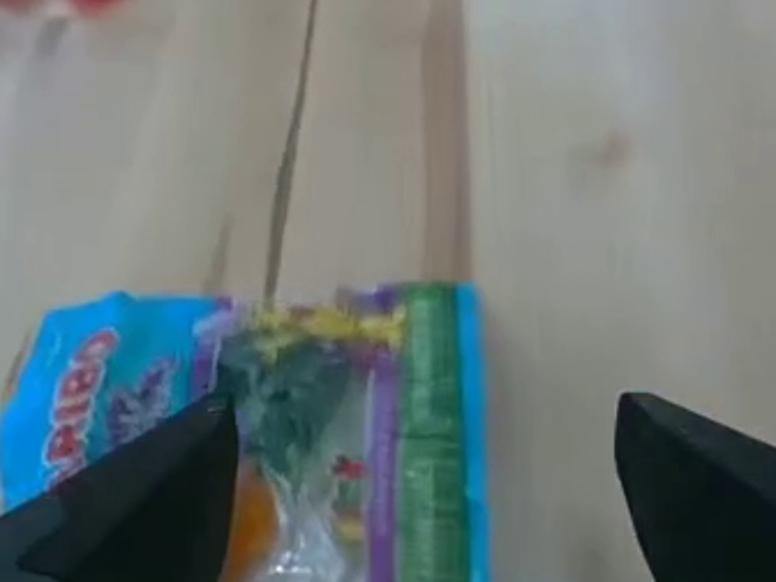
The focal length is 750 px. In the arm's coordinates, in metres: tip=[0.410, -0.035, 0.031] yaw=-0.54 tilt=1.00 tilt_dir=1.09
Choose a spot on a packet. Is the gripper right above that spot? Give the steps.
Packet: pixel (310, 451)
Where the gripper would land: (436, 494)
Error right in the picture: about -0.023 m
Error up in the picture: about 0.009 m
Picture right, in the arm's axes = (cos(yaw), sin(yaw)) = (cos(-0.54), sin(-0.54)) = (0.858, -0.514)
Picture up, in the arm's axes = (-sin(yaw), cos(yaw)) = (0.514, 0.858)
Move = error right * picture right + error up * picture up = -0.023 * (0.858, -0.514) + 0.009 * (0.514, 0.858) = (-0.015, 0.020) m
New position = tip + move = (0.410, -0.035) + (-0.015, 0.020) = (0.395, -0.015) m
Length of the move = sqrt((-0.015)^2 + 0.020^2) = 0.025 m
Lined up (within 0.02 m)? 0.025 >= 0.02, so no
